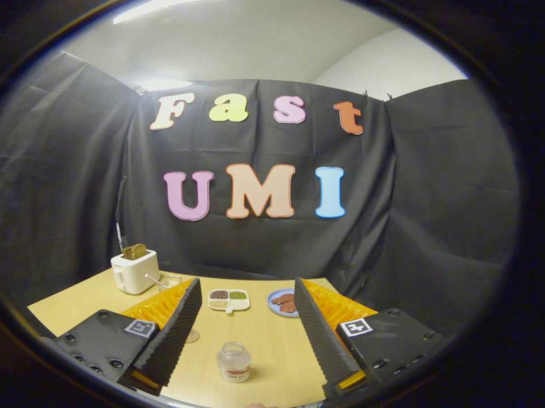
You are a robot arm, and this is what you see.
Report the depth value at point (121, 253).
96.9 centimetres
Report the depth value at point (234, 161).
97.8 centimetres
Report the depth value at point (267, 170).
97.2 centimetres
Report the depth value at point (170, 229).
99.0 centimetres
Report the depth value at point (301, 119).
96.9 centimetres
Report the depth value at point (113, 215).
93.6 centimetres
